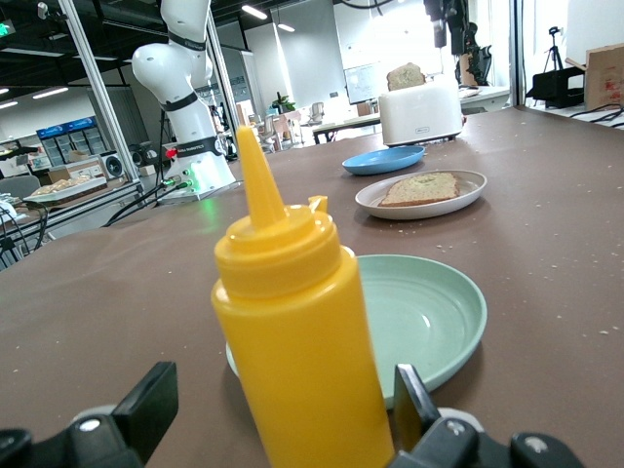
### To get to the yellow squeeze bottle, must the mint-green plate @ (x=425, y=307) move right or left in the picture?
left

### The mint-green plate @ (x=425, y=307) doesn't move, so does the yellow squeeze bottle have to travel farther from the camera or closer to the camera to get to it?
farther

